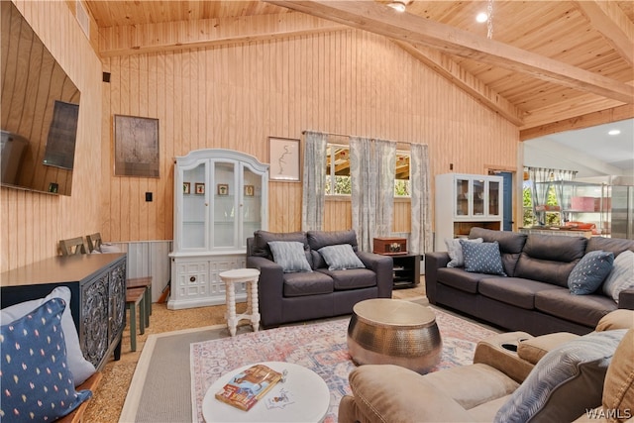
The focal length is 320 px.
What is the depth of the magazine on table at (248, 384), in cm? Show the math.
Edges: (215, 397), (282, 374)
True size: about 31.7 cm
Size in the image = sqrt((282 - 215)^2 + (397 - 374)^2) = 71 px
Distance = focal length * true size / size in the image = 320 * 31.7 / 71 = 142.9 cm
